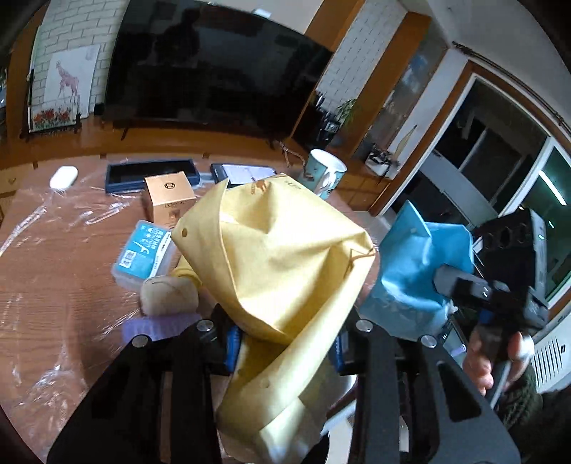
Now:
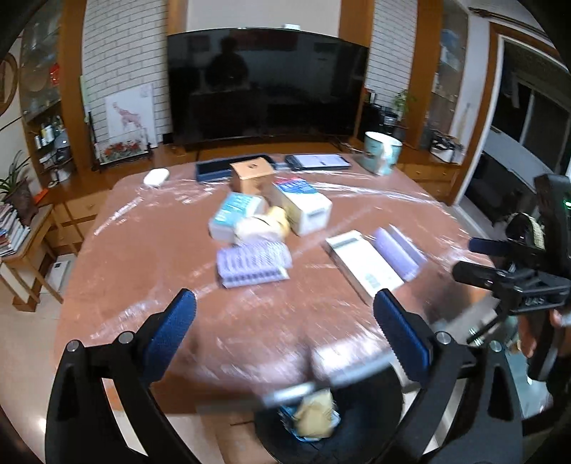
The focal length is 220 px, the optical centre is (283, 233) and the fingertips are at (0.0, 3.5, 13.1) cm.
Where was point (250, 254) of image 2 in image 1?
[152, 333]
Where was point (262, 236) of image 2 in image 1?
[168, 308]
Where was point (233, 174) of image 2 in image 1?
[146, 189]
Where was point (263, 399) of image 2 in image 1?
out of view
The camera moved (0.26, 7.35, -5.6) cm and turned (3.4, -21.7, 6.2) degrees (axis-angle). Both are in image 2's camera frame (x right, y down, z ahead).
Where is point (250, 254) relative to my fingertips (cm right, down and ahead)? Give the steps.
In image 1: (152, 333)
Lens distortion: too large to triangulate
Depth by eye ≈ 21.2 cm
Right of the camera = (x - centre x) × depth / focal length = (250 - 283) × 21.2 / 220 = -3.2 cm
Down from the camera = (y - centre y) × depth / focal length = (254 - 233) × 21.2 / 220 = 2.0 cm
Offset = (right, down, depth) - fingertips = (-3.2, 2.0, 21.2) - (0.0, 3.5, 13.1) = (-3.2, -1.5, 8.1) cm
Between the fingers? no
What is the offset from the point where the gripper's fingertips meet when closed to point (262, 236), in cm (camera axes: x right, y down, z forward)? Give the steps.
In image 1: (168, 308)
Lens distortion: too large to triangulate
Depth by eye ≈ 22.6 cm
Right of the camera = (x - centre x) × depth / focal length = (262 - 283) × 22.6 / 220 = -2.2 cm
Down from the camera = (y - centre y) × depth / focal length = (236 - 233) × 22.6 / 220 = 0.3 cm
Offset = (right, down, depth) - fingertips = (-2.2, 0.3, 22.6) - (0.0, 3.5, 13.1) = (-2.2, -3.2, 9.5) cm
Between the fingers? no
